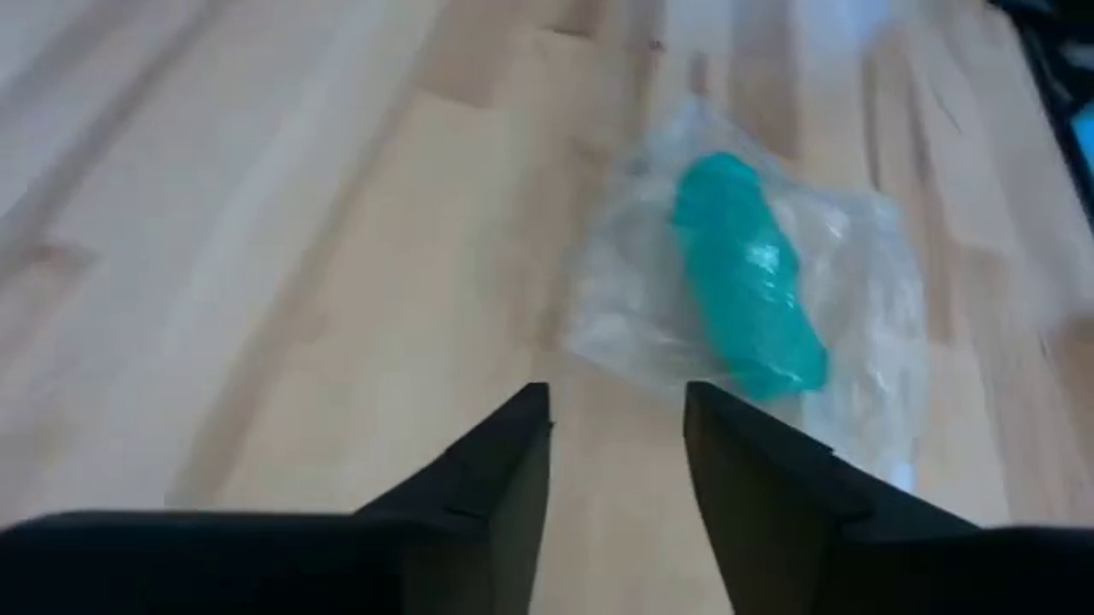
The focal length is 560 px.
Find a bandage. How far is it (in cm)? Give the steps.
Position in the image: (749, 299)
Edge pixels: (692, 294), (797, 261)
Span in pixels = √((797 − 692)² + (294 − 261)²) = 110 px
True span ≈ 4.4 cm
Distance = focal length × true span / span in pixels = 560 × 4.4 / 110 = 22.4 cm
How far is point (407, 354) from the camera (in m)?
0.230
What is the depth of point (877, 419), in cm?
25.0
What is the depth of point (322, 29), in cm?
31.9
